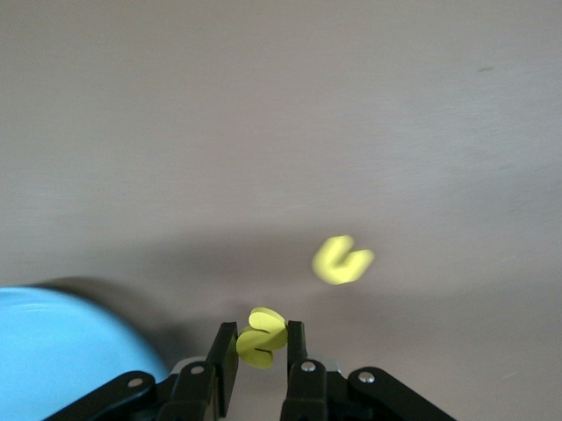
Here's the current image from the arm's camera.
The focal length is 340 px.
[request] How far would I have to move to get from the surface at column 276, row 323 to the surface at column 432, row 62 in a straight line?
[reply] approx. 0.170 m
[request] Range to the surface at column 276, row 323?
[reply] approx. 0.151 m
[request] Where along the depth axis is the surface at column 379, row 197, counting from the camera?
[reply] approx. 0.203 m
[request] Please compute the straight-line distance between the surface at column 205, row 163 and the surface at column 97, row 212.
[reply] approx. 0.079 m
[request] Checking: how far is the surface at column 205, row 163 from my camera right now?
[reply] approx. 0.212 m
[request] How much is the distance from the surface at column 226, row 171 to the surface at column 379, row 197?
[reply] approx. 0.094 m
